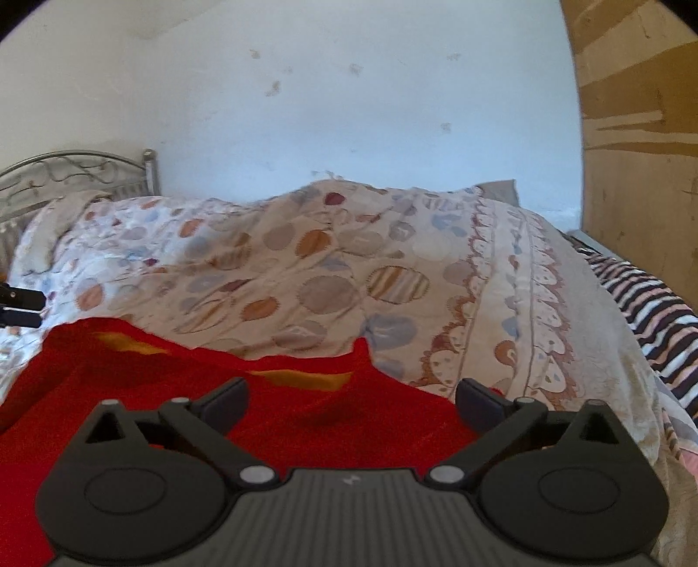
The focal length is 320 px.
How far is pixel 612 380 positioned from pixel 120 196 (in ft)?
6.93

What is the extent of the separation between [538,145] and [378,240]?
42.81 inches

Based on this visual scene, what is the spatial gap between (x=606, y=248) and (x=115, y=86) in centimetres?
255.9

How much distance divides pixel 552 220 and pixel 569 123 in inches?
17.77

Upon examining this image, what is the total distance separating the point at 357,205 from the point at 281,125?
1061 mm

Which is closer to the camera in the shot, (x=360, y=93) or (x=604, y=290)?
(x=604, y=290)

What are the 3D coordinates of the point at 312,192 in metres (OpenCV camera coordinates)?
(-0.084, -0.228, 0.639)

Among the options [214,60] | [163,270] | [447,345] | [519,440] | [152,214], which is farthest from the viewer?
[214,60]

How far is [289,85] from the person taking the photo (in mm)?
1261

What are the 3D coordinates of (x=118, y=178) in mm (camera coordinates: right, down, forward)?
(-1352, -725, 1405)

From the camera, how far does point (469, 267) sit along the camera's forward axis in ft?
1.37

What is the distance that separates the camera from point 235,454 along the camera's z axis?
63mm

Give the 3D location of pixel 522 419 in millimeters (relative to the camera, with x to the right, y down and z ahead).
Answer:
(46, 31, 75)

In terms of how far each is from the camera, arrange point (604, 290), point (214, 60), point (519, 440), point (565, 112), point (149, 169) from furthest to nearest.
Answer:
point (149, 169) → point (214, 60) → point (565, 112) → point (604, 290) → point (519, 440)

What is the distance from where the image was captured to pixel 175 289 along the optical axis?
48.0 cm

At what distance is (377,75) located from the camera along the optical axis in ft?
3.76

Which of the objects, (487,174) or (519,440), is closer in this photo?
(519,440)

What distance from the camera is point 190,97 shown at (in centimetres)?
139.5

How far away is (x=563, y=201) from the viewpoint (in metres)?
1.13

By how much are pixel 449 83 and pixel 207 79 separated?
49.85 inches

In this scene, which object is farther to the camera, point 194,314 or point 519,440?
point 194,314

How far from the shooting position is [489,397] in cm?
10.3

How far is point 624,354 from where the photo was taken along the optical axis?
249 millimetres
